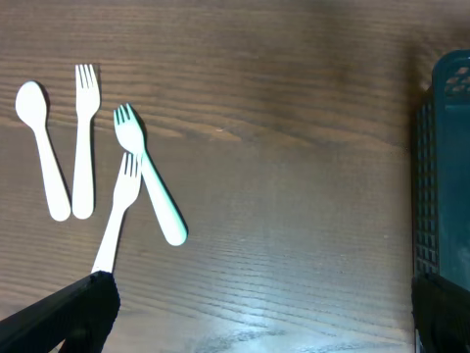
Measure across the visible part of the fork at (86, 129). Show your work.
Physical size ≈ 16.8 cm
Endpoints: (84, 218), (88, 65)
Size in the image = √((88 - 84)² + (218 - 65)²) = 153 px
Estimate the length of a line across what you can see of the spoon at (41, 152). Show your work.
Physical size ≈ 15.9 cm
Endpoints: (25, 83), (57, 220)
Size in the image = √((57 - 25)² + (220 - 83)²) = 141 px
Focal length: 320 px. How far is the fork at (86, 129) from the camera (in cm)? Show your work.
Depth = focal length × physical size / size in the image = 320 × 16.8 / 153 = 35.1 cm
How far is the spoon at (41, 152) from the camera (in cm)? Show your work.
Depth = focal length × physical size / size in the image = 320 × 15.9 / 141 = 36.1 cm
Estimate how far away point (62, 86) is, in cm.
35.1
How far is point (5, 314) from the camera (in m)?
0.335
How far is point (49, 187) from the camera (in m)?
0.341
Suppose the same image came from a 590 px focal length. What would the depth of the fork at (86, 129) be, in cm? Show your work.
Depth = focal length × physical size / size in the image = 590 × 16.8 / 153 = 64.8 cm
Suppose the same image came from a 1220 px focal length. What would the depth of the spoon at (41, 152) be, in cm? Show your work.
Depth = focal length × physical size / size in the image = 1220 × 15.9 / 141 = 137.6 cm
